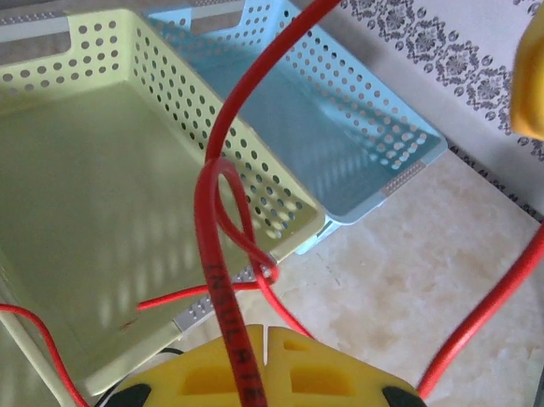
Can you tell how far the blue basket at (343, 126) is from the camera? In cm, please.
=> About 49.2 cm from the camera.
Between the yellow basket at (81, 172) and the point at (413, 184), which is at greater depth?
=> The point at (413, 184) is further.
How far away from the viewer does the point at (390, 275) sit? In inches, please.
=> Roughly 15.2 in from the viewpoint.
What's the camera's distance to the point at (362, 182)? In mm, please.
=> The point at (362, 182) sits about 449 mm away.
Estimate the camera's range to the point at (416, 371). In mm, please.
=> Approximately 333 mm.
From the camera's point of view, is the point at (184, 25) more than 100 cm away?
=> no
